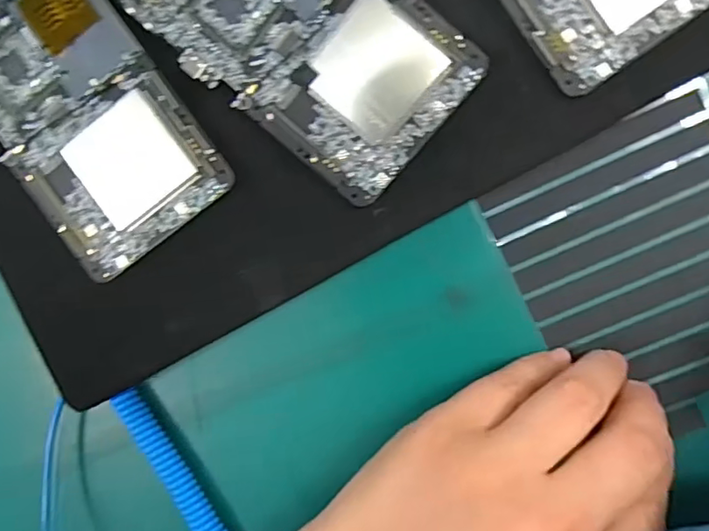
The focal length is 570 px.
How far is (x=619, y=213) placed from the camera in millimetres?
235

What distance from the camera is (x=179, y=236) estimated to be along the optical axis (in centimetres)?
22.3

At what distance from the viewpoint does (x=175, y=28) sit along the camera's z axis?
21.0 centimetres

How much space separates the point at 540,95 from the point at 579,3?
3.4 centimetres

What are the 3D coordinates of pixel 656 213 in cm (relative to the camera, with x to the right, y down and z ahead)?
(11.7, -2.1, 23.3)

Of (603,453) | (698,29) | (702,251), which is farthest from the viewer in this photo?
(702,251)

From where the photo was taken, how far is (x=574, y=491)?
0.178 metres

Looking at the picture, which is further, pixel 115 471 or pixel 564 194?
pixel 115 471

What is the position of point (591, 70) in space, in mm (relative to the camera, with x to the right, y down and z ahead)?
(86, -72, 212)

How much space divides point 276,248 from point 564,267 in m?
0.116

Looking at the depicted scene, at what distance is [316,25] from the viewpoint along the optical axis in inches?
8.22

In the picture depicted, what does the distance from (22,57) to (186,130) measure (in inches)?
2.88

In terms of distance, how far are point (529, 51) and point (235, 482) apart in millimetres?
212

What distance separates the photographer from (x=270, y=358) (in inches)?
9.62

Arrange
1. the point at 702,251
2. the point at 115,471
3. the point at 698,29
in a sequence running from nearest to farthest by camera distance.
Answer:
the point at 698,29
the point at 702,251
the point at 115,471

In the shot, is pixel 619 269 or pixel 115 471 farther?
pixel 115 471

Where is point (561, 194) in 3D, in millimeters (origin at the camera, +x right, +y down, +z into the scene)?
(82, -29, 235)

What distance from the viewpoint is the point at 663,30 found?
21.0 cm

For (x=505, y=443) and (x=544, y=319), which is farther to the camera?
(x=544, y=319)

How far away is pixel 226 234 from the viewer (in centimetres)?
22.5

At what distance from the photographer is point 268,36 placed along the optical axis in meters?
0.210

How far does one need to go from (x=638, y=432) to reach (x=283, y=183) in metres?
0.149

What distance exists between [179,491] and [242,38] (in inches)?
7.33
